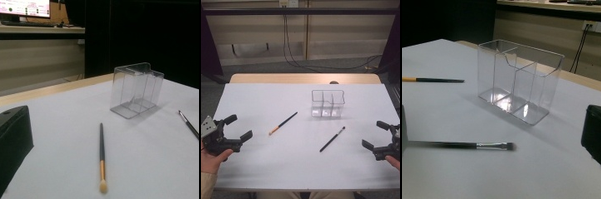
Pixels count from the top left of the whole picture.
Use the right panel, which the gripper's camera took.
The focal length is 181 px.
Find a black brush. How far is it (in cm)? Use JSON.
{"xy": [467, 145], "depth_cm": 24.1}
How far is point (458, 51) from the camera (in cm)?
59.5
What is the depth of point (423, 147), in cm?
24.3
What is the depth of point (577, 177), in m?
0.20
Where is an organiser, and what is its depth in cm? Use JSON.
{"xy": [518, 79], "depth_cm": 26.2}
